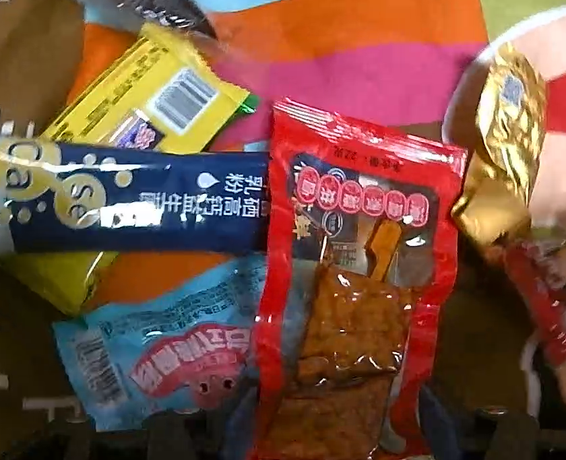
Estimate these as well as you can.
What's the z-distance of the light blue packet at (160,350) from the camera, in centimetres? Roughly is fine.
Roughly 16 cm.
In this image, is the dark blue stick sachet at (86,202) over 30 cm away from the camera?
Nope.
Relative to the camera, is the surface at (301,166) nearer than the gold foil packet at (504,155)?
Yep.
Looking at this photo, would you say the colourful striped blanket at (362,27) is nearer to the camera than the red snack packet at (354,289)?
Nope.
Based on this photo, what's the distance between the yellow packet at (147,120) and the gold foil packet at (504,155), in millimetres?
Roughly 144 mm.
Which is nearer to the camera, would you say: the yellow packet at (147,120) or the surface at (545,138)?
The yellow packet at (147,120).
